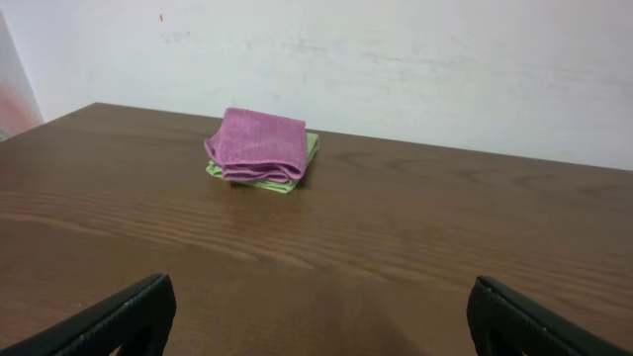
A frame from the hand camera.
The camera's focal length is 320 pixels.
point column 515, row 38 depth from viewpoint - 52.8 cm
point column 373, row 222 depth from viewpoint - 39.5 cm
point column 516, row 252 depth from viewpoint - 36.7 cm
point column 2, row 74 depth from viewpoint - 66.5 cm
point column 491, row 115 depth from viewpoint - 59.2 cm
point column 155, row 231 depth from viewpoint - 35.3 cm
